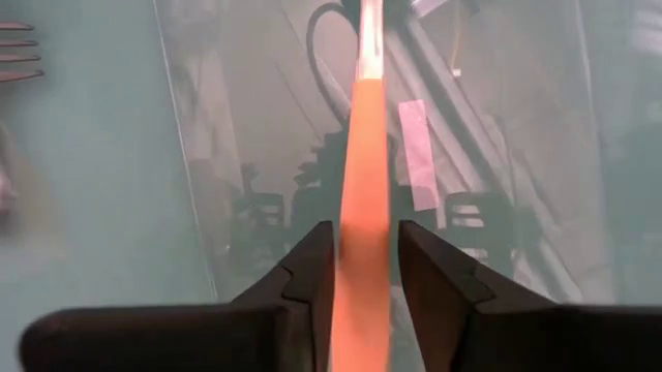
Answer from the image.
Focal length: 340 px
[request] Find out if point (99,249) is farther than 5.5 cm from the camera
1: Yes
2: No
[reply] 1: Yes
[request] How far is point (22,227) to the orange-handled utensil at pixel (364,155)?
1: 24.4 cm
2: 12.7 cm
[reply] 2: 12.7 cm
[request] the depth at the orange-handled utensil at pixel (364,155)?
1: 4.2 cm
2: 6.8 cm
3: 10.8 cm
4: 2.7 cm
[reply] 3: 10.8 cm
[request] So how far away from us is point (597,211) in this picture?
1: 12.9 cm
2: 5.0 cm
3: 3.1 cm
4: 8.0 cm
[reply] 1: 12.9 cm
